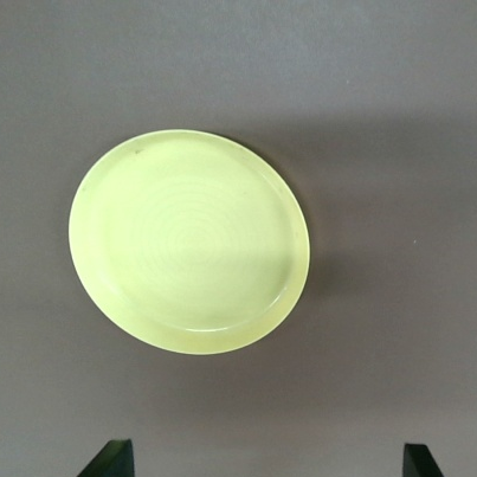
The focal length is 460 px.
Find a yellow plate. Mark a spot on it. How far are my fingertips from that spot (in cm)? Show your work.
Where the fingertips would meet: at (272, 452), depth ≈ 16.4 cm
Yellow plate: at (187, 231), depth ≈ 36.5 cm
Ahead = object depth - fingertip depth = 36.5 - 16.4 = 20.1 cm
Right of the fingertips ≈ -8.1 cm
Down from the fingertips ≈ -10.3 cm
Distance = √(ahead² + right² + down²) = √(20.1² + (-8.1)² + (-10.3)²) = 24.0 cm
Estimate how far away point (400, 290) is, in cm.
39.0
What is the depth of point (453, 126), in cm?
33.6
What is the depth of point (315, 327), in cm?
40.4
